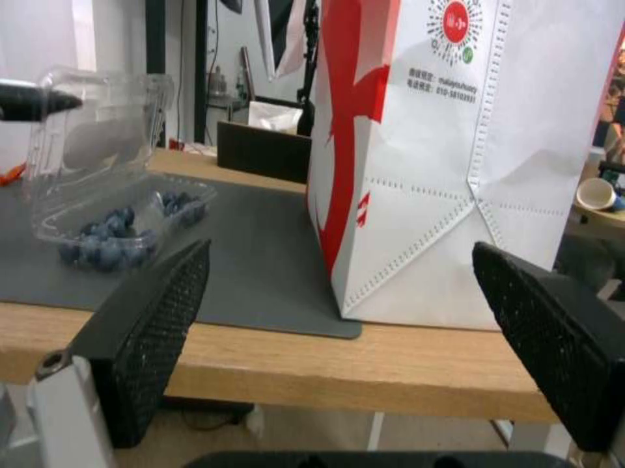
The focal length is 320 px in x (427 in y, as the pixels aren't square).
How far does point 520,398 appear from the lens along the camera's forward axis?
0.674 ft

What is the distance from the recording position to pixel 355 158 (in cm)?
24.8

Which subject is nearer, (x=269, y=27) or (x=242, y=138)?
(x=242, y=138)

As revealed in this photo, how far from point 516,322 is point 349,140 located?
0.19 meters

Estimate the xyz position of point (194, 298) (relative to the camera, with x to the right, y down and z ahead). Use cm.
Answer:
(-3.9, 1.5, 10.5)

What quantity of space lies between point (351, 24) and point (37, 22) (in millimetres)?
782

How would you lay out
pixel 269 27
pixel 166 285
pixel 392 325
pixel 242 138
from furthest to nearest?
pixel 269 27
pixel 242 138
pixel 392 325
pixel 166 285

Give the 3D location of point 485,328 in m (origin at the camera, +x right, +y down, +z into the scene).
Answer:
(0.150, 0.059, 0.268)

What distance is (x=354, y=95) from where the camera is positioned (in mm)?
250

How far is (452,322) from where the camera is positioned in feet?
0.87

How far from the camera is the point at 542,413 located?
0.683 ft

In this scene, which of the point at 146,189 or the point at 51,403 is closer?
the point at 51,403

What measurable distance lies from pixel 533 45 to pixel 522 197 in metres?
0.08

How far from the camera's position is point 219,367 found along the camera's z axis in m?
0.20

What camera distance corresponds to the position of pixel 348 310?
254mm

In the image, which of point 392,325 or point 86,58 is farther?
point 86,58

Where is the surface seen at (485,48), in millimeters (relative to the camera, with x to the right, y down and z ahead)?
(123, -100, 219)

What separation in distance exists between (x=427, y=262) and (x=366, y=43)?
0.14 m

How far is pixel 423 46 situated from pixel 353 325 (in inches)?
6.39

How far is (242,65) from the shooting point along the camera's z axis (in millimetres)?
2442

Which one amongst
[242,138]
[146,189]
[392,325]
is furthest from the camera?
[242,138]

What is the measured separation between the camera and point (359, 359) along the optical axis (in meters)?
0.22

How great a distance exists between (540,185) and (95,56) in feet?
2.95
